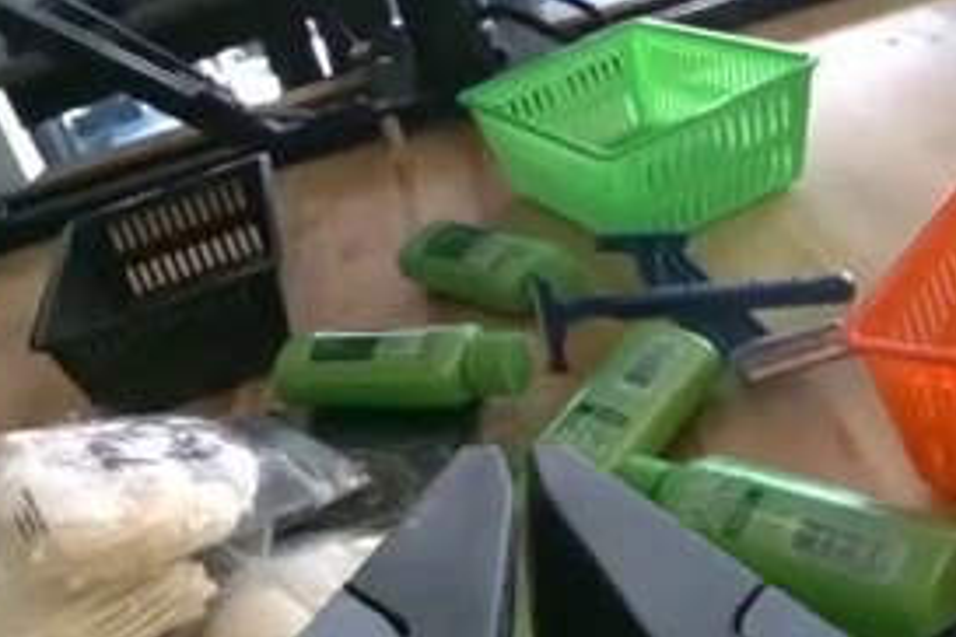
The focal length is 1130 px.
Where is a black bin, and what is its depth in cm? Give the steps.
Location: (162, 327)
Edge pixels: (31, 344), (276, 259)
Size in the image = sqrt((276 - 31)^2 + (344 - 259)^2) = 259 px
True size ≈ 10.6 cm
Depth = focal length * true size / size in the image = 1130 * 10.6 / 259 = 46.2 cm
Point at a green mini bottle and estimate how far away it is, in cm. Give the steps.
Location: (646, 393)
Edge pixels: (598, 371), (674, 433)
Size in the image = sqrt((674 - 598)^2 + (433 - 371)^2) = 98 px
True size ≈ 3.1 cm
Depth = focal length * true size / size in the image = 1130 * 3.1 / 98 = 35.7 cm
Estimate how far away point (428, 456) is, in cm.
38.4
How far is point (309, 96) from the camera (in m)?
0.82
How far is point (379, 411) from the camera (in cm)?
41.5
